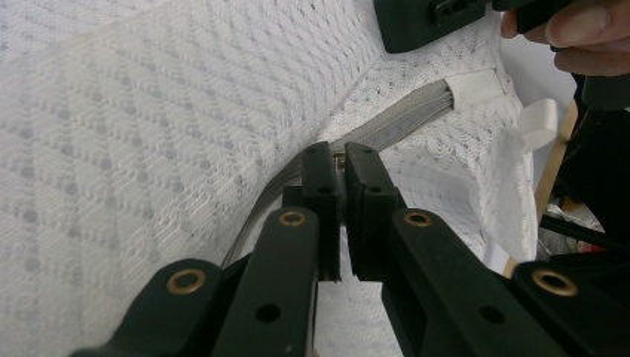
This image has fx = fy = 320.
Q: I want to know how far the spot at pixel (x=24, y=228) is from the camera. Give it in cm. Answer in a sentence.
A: Seen from the camera, the spot at pixel (x=24, y=228) lies at a depth of 8.1 centimetres.
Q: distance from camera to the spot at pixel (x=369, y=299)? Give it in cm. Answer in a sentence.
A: In this image, the depth of the spot at pixel (x=369, y=299) is roughly 11.1 centimetres.
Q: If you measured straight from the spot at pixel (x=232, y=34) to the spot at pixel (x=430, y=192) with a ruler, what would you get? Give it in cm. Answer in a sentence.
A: The distance of the spot at pixel (x=232, y=34) from the spot at pixel (x=430, y=192) is about 10.8 centimetres.
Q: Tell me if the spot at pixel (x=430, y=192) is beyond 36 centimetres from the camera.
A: Nope
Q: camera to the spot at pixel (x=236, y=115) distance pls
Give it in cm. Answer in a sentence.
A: In this image, the depth of the spot at pixel (x=236, y=115) is roughly 11.6 centimetres.
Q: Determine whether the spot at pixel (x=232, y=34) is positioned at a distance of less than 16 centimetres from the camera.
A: Yep
